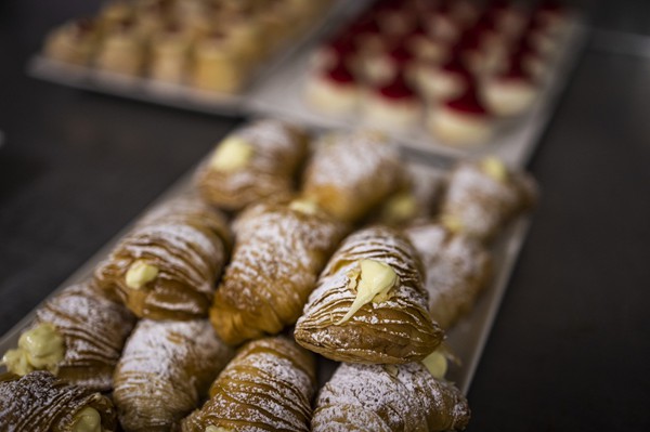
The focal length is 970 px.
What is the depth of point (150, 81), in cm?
88.6
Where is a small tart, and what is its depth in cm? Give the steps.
Location: (462, 120)
Opposite edges: (426, 120), (491, 120)
Apparent size = 491 − 426 = 65 px
Physical size ≈ 5.5 cm
Distance from the camera = focal length × physical size / apparent size = 970 × 5.5 / 65 = 82.1 cm
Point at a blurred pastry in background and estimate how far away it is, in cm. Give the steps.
Location: (252, 165)
Opposite edges: (202, 195), (306, 134)
Apparent size = √((306 − 202)² + (195 − 134)²) = 121 px
Physical size ≈ 8.3 cm
Distance from the camera = focal length × physical size / apparent size = 970 × 8.3 / 121 = 66.5 cm
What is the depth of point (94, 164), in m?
0.786
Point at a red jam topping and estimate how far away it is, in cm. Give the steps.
Location: (468, 103)
Opposite edges: (446, 101), (486, 109)
Apparent size = √((486 − 446)² + (109 − 101)²) = 41 px
Physical size ≈ 3.5 cm
Distance from the camera = focal length × physical size / apparent size = 970 × 3.5 / 41 = 82.8 cm
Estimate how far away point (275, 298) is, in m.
0.556
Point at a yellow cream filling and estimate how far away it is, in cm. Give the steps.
Location: (369, 285)
Opposite edges: (337, 324), (387, 264)
Apparent size = √((387 − 337)² + (324 − 264)²) = 78 px
Physical size ≈ 4.2 cm
Distance from the camera = focal length × physical size / apparent size = 970 × 4.2 / 78 = 52.2 cm
